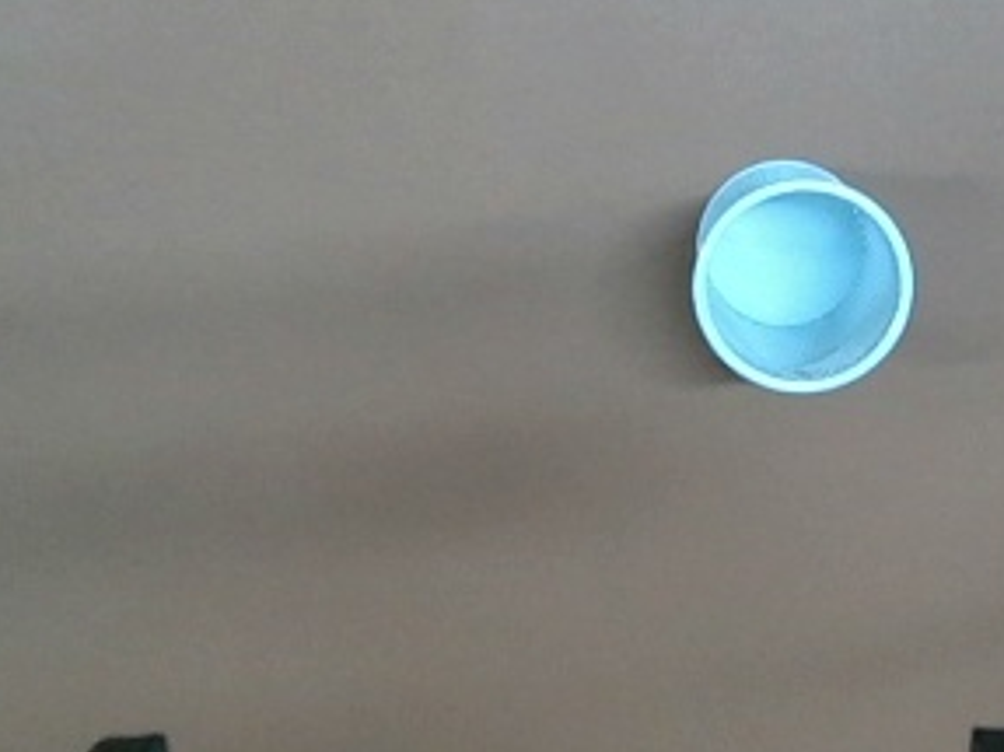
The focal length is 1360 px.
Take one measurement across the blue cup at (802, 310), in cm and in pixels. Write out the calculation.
Physical span ≈ 9.6 cm
Edges: (802, 162), (802, 393)
Span in pixels = 393 - 162 = 231 px
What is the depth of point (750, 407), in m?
0.667
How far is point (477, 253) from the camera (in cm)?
65.6
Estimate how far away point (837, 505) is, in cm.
67.4
